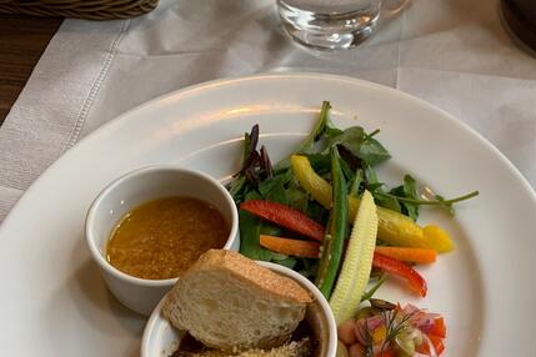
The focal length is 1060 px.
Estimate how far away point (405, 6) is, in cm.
68.2
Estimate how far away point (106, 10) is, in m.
0.647
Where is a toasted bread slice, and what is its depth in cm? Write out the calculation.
Position in the image: (235, 302)
Endpoints: (166, 296), (304, 310)
Size in pixels = sqrt((304 - 166)**2 + (310 - 296)**2) = 139 px
Real size ~ 6.0 cm
Distance = focal length * real size / size in pixels = 1060 * 6.0 / 139 = 45.8 cm
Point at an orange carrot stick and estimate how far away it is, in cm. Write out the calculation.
Position in the image: (315, 250)
Endpoints: (259, 241), (435, 256)
Size in pixels = sqrt((435 - 259)**2 + (256 - 241)**2) = 177 px
Real size ~ 8.7 cm
Distance = focal length * real size / size in pixels = 1060 * 8.7 / 177 = 52.1 cm
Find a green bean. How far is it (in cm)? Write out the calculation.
Position in the image: (334, 230)
Endpoints: (326, 297), (337, 149)
Size in pixels = sqrt((337 - 326)**2 + (297 - 149)**2) = 148 px
Real size ~ 7.2 cm
Distance = focal length * real size / size in pixels = 1060 * 7.2 / 148 = 51.6 cm
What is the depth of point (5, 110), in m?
0.606
